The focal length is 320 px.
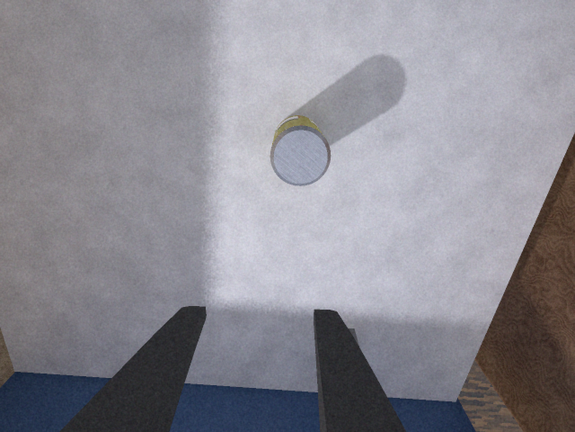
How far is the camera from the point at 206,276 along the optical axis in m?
0.542

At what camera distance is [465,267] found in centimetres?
53.6

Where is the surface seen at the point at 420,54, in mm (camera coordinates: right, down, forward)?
(173, -209, 410)

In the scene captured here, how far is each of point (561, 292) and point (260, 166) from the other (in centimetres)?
59.0

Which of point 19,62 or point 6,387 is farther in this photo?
point 6,387

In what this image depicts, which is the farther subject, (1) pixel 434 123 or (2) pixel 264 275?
(2) pixel 264 275

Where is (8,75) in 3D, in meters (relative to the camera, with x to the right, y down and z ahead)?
(-0.370, -0.186, 0.419)

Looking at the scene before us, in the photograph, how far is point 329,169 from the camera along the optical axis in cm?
46.9

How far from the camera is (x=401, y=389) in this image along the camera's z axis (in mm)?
648

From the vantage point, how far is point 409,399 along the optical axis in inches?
26.09

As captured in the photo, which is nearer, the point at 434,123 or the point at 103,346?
the point at 434,123

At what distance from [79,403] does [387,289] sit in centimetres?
60.3

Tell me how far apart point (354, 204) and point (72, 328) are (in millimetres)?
560

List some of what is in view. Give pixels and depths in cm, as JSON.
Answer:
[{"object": "can", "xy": [299, 151], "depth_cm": 33.7}]

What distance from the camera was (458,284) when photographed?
1.801 feet

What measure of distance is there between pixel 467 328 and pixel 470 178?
0.295m

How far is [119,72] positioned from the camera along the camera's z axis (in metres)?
0.418

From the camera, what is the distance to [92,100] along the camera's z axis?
431 mm
